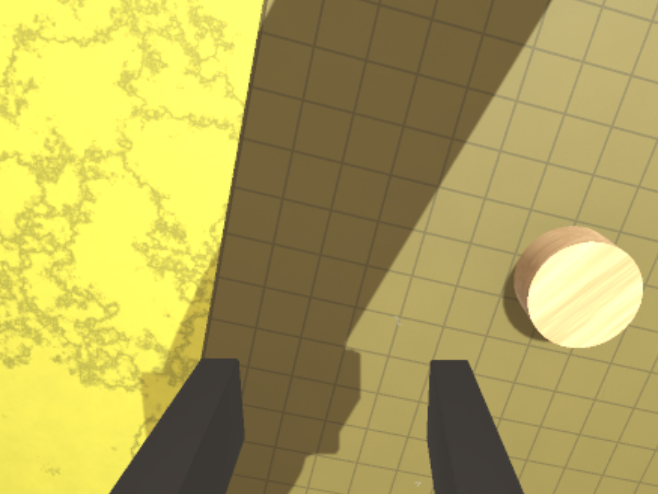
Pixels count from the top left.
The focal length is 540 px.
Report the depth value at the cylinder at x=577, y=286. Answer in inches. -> About 7.8 in.
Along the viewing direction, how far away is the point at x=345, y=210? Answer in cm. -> About 21.5 cm.
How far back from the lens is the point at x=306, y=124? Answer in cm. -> About 20.5 cm.
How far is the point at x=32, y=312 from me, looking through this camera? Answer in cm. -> About 131.9 cm.
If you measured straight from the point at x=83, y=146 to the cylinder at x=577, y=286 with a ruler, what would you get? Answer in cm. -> About 117.7 cm.
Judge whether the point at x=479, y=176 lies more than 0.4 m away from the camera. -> No.
